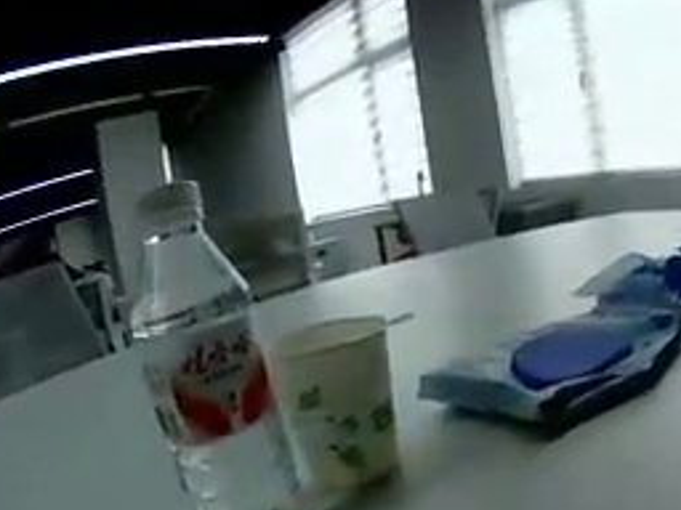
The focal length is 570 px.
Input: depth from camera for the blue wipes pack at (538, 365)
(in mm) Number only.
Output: 375
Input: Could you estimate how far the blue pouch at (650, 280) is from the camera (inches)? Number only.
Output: 18.6
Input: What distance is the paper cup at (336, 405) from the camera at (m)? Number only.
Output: 0.282
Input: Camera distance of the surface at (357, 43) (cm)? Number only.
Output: 431.1
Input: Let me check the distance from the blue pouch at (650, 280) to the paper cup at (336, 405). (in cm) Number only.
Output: 35.3
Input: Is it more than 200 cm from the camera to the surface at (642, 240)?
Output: No.
